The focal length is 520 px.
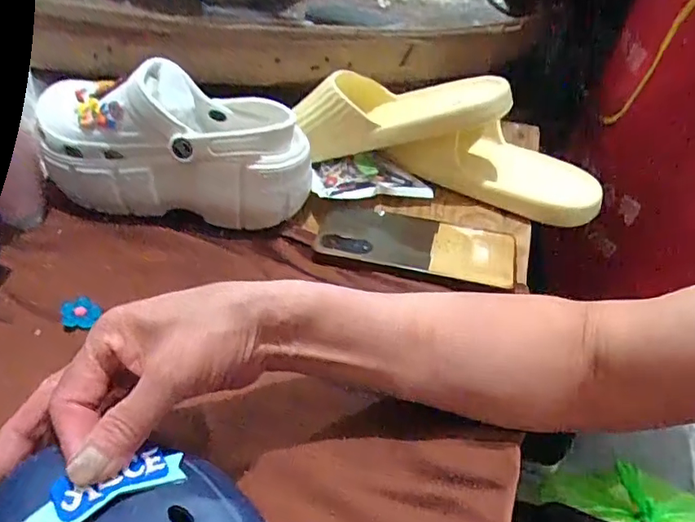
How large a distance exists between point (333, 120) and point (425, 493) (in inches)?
12.72

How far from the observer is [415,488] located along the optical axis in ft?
0.962

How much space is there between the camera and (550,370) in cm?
29.4

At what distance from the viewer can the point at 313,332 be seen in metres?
0.276

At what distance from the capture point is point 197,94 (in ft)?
1.458

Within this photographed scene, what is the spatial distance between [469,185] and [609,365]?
9.57 inches

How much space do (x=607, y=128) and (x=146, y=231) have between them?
20.62 inches

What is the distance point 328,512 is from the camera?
11.03 inches

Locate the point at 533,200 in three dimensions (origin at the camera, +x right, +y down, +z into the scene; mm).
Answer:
(166, -54, 466)

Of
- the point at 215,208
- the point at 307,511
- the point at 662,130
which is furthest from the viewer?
the point at 662,130

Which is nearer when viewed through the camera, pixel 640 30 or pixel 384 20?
pixel 640 30

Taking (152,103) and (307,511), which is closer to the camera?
(307,511)

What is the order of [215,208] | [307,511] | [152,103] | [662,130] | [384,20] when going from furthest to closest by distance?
[384,20]
[662,130]
[215,208]
[152,103]
[307,511]

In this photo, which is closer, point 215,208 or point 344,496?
point 344,496

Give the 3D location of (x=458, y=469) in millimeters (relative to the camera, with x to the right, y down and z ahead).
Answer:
(64, 121, 302)

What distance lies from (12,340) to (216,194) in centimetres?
18.0

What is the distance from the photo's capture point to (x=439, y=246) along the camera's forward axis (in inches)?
16.79

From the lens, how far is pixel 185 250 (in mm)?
427

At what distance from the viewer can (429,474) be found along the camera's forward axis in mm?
299

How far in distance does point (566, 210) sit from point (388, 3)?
0.533 metres

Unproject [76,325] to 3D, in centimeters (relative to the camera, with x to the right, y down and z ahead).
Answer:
(-19.0, 4.5, 36.6)

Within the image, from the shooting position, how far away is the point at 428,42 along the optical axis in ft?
1.750

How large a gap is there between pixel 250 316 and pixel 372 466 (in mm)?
119
